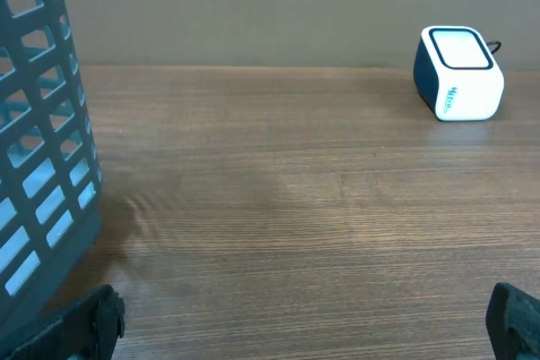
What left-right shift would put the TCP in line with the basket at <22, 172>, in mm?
Left: 157 mm
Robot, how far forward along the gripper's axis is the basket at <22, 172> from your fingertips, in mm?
~110 mm
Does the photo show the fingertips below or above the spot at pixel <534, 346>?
Above
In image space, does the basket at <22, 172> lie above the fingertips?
Yes
